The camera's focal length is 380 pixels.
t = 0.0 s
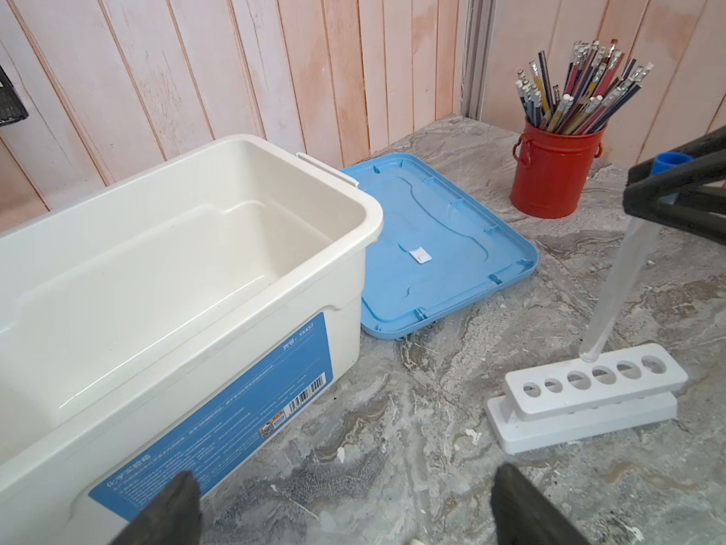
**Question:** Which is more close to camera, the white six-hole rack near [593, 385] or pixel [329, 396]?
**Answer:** The white six-hole rack near [593, 385].

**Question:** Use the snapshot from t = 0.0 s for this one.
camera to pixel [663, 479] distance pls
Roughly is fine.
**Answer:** Around 0.31 metres.

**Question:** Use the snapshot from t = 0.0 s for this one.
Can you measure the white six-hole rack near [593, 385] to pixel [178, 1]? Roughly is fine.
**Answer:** Around 0.56 metres.

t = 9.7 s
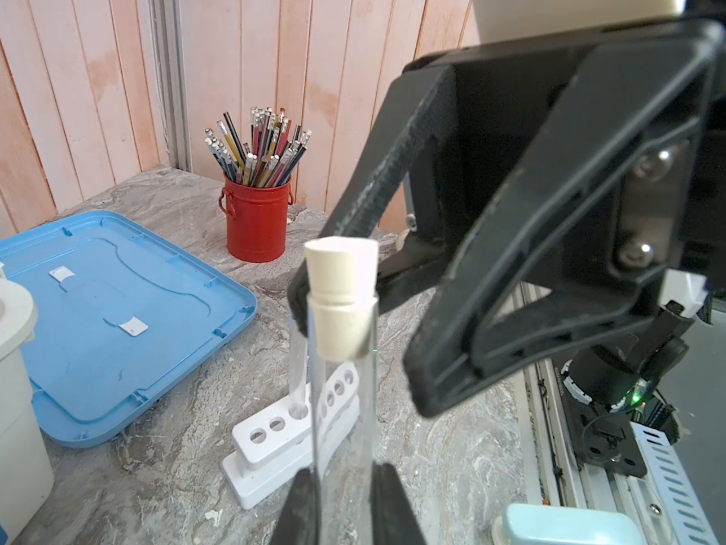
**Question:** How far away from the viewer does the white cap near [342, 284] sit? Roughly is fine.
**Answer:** Around 0.07 metres.

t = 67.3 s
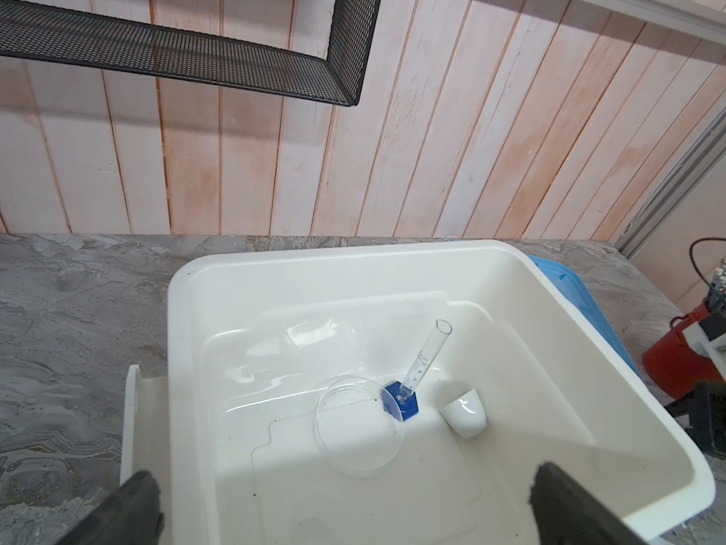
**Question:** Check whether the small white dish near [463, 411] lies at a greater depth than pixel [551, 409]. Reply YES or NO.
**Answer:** YES.

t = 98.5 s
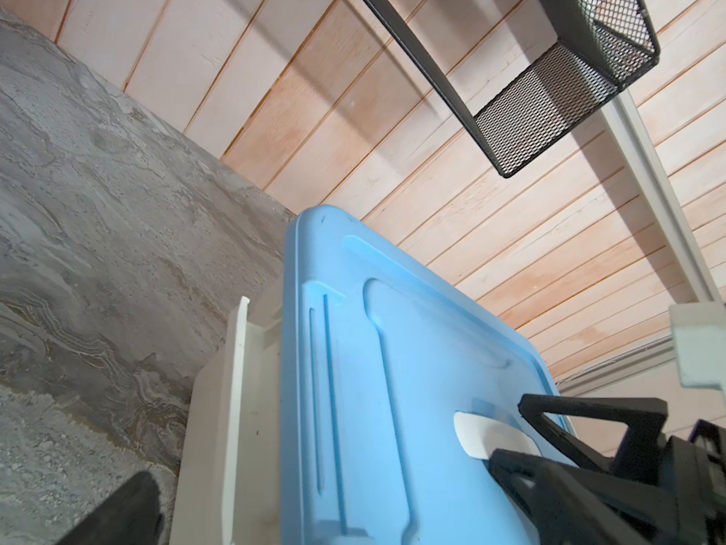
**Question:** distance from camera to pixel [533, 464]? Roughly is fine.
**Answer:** Around 0.21 metres.

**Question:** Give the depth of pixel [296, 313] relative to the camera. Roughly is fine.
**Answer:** Around 0.16 metres.

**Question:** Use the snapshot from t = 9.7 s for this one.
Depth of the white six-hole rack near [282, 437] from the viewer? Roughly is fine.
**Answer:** Around 0.31 metres.

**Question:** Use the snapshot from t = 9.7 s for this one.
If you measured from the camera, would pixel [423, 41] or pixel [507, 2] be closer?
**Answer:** Pixel [507, 2].

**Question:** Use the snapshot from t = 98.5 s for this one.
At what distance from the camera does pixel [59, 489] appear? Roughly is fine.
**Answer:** Around 0.21 metres.

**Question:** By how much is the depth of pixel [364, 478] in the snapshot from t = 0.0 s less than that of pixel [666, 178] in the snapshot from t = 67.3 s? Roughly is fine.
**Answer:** 0.46 metres.

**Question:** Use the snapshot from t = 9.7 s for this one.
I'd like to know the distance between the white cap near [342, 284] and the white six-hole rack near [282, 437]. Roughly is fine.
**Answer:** Around 0.28 metres.

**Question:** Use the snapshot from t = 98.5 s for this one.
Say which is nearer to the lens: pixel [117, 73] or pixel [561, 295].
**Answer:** Pixel [117, 73].

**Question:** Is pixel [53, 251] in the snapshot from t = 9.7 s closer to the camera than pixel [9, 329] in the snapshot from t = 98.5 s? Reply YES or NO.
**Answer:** NO.

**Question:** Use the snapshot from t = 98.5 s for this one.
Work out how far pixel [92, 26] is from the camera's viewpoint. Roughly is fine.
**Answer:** Around 0.36 metres.

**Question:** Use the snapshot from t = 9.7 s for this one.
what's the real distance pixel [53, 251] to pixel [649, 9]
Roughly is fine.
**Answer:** Around 0.63 metres.

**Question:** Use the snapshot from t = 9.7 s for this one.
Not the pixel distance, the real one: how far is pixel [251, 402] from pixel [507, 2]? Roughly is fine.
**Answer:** Around 0.37 metres.

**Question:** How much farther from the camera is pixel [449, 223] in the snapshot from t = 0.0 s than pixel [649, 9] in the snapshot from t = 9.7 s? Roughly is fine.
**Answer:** 0.45 metres.

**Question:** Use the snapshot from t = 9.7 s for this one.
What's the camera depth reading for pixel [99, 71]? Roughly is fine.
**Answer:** Around 0.59 metres.

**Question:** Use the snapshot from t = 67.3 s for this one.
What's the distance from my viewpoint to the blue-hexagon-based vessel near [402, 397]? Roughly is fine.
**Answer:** Around 0.42 metres.

